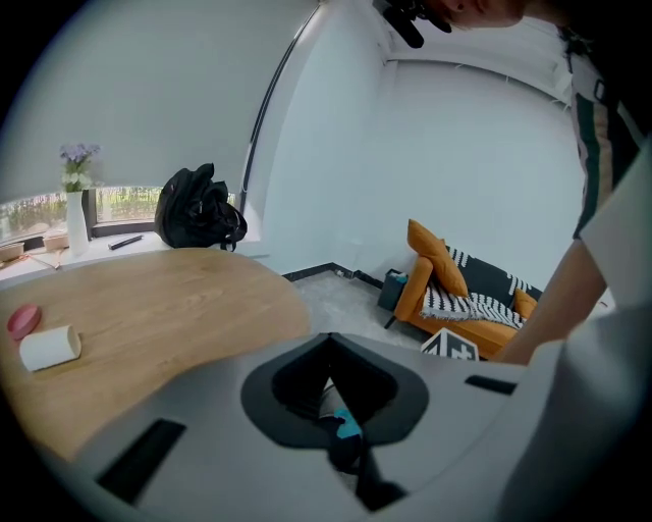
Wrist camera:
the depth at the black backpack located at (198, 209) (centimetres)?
47.0 centimetres.
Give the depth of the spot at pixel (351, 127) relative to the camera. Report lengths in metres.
1.057 metres.
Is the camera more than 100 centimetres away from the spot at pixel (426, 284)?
No.
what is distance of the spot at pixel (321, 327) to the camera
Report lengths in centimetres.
86.2 centimetres.
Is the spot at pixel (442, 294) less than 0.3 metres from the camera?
No.
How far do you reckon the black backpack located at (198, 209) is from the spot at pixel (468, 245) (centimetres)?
180.7 centimetres.
